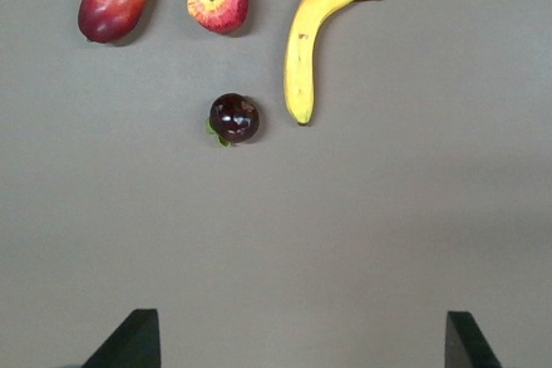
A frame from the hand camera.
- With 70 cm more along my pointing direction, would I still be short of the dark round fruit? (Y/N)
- N
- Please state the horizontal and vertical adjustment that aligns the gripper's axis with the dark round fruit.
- left: 10.7 cm; up: 7.0 cm
